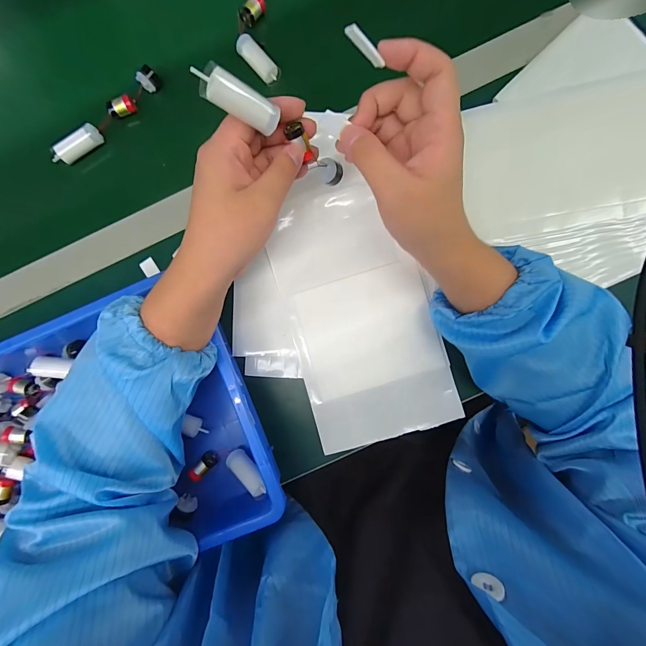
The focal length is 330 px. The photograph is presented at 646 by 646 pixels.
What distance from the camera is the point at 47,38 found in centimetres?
67.9

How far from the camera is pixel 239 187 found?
0.241 metres

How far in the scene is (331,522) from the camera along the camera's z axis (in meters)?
0.316

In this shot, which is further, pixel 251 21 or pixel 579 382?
pixel 251 21

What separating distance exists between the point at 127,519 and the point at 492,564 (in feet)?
0.874

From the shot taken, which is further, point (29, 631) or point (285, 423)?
point (285, 423)

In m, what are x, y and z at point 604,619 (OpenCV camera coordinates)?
(0.156, 0.164, 0.182)

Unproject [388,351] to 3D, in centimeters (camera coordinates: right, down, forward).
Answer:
(6.9, 2.9, 34.3)

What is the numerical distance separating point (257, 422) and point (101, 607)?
17.4 centimetres

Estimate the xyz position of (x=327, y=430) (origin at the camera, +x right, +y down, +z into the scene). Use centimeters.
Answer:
(0.5, 11.2, 34.2)

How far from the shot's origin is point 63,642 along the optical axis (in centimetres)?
19.6

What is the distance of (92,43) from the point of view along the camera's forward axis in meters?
0.759

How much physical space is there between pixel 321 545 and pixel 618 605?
19.6 cm

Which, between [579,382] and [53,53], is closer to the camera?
[579,382]

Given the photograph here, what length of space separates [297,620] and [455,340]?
240 mm

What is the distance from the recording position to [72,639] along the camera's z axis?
0.649 ft

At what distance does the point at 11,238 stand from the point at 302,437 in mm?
840

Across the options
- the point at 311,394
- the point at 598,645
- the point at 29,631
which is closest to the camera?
the point at 598,645

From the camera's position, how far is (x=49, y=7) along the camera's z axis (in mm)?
656

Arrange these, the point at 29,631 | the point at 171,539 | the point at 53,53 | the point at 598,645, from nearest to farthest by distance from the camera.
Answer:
1. the point at 598,645
2. the point at 29,631
3. the point at 171,539
4. the point at 53,53

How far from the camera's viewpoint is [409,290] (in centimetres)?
34.1

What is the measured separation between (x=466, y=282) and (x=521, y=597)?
21.7 centimetres

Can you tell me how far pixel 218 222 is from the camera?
0.236m
